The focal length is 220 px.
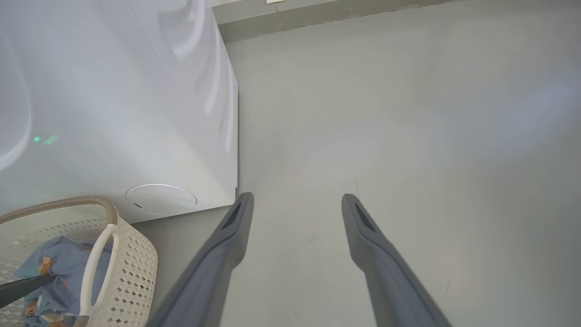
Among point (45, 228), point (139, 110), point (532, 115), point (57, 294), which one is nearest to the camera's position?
point (139, 110)

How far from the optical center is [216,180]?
0.37 metres

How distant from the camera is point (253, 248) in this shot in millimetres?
387

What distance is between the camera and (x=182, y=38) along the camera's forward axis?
345 mm

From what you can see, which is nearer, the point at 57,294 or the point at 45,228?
the point at 57,294

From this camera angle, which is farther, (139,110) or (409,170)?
(409,170)

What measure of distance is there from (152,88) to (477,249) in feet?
1.61

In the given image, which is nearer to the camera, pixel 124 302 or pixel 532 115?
pixel 124 302

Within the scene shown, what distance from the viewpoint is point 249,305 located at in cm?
33.3

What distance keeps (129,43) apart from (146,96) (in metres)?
0.05

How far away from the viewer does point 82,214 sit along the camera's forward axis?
355mm

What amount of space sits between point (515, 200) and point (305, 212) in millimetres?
356

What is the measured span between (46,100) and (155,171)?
0.460ft

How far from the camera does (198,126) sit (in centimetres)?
33.8

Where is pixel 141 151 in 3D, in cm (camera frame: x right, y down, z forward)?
(-18.8, -1.2, 28.4)

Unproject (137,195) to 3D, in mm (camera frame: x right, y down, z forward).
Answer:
(-245, 56, 359)

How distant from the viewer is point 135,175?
32.2 centimetres

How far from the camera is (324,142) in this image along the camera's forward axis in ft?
1.63

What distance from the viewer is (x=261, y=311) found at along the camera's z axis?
32.6 centimetres

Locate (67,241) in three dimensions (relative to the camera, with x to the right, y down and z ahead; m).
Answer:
(-0.379, 0.138, 0.366)

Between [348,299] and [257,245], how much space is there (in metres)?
0.17

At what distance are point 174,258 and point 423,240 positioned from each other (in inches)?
16.70

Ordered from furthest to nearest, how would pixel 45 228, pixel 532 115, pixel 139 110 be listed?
pixel 532 115 → pixel 45 228 → pixel 139 110
